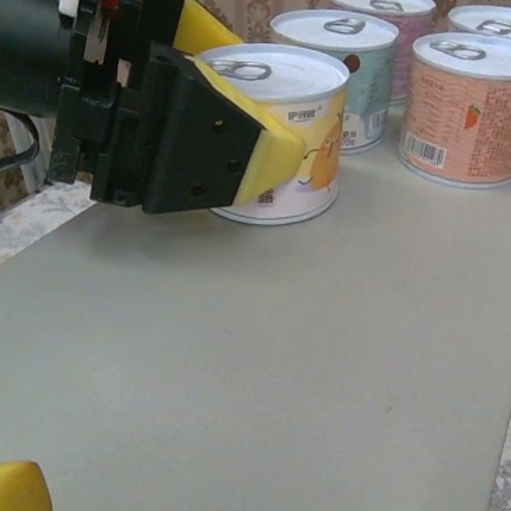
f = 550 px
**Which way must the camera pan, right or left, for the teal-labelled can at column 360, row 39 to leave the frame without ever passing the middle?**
Left.

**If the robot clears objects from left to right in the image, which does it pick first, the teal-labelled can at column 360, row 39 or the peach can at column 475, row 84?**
The teal-labelled can.

